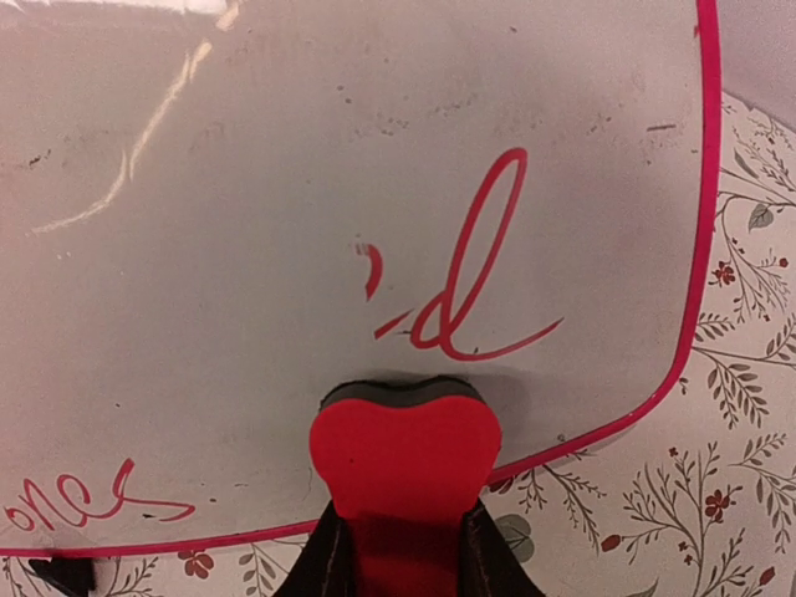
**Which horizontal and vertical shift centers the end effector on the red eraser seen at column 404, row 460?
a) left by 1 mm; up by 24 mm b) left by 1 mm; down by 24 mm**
a

